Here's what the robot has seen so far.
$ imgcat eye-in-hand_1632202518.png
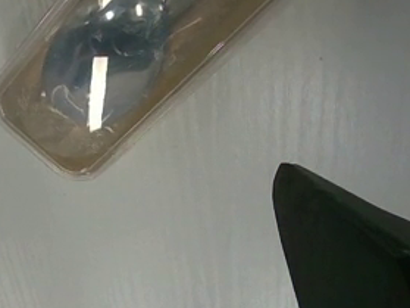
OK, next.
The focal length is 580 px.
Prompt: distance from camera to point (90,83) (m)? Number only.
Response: 0.188

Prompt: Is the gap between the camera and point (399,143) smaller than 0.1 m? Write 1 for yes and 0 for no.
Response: 0

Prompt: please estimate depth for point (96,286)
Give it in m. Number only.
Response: 0.267

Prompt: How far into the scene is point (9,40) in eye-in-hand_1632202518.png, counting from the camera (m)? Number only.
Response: 0.210

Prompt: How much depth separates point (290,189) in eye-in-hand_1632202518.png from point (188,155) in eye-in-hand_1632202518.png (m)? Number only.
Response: 0.082

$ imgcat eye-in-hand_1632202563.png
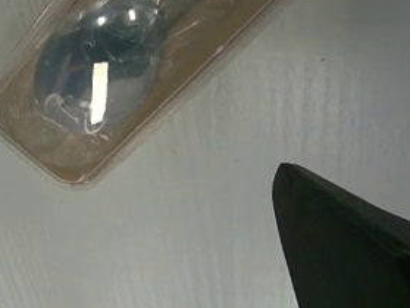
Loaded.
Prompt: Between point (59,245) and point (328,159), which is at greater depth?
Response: point (59,245)

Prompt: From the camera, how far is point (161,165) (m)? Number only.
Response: 0.221

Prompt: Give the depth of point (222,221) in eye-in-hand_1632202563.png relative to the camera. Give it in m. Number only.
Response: 0.232

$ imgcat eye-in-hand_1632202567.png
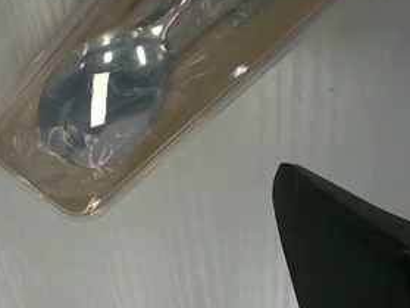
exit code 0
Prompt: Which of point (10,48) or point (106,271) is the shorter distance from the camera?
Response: point (10,48)

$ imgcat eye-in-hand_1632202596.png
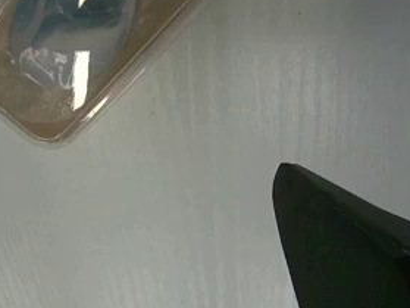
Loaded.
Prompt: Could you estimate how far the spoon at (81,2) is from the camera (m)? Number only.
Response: 0.171

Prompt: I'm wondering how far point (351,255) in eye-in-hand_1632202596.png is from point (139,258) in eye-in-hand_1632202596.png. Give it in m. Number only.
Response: 0.152

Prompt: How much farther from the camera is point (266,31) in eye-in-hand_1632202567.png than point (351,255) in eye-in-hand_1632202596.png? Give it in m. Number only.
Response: 0.061

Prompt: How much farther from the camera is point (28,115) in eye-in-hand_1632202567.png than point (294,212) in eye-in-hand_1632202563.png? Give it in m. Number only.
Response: 0.040

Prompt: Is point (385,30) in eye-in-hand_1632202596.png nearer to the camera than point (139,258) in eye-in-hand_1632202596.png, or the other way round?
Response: point (385,30) in eye-in-hand_1632202596.png

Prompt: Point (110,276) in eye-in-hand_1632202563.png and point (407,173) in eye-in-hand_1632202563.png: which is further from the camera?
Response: point (110,276) in eye-in-hand_1632202563.png

